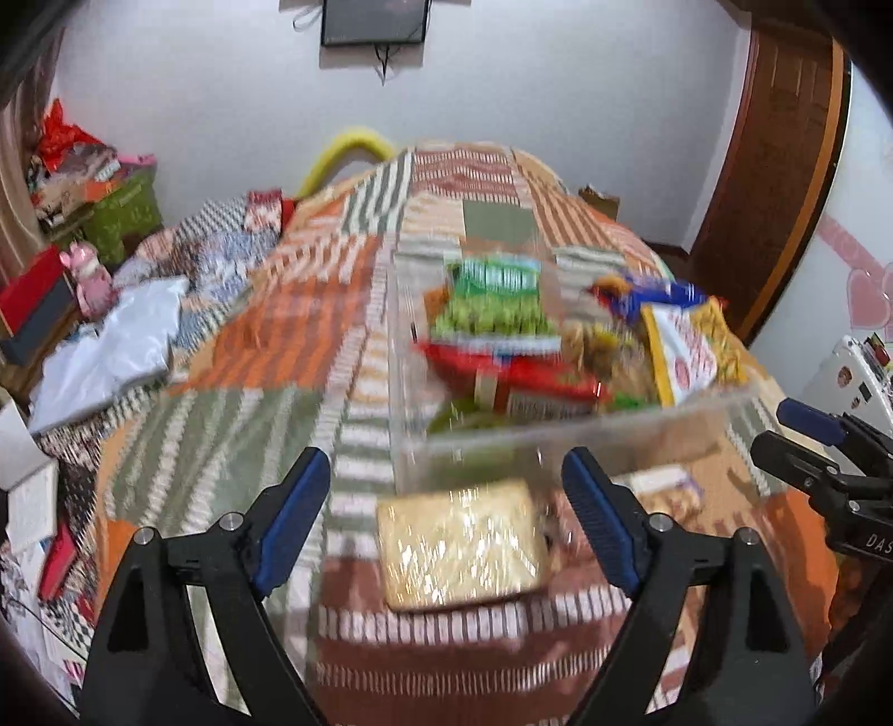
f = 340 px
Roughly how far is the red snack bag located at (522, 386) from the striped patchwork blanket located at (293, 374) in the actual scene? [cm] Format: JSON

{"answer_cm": 17.5}

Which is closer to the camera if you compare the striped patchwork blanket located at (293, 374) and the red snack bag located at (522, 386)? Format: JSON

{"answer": "red snack bag"}

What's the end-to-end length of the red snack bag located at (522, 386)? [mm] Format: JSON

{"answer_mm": 79}

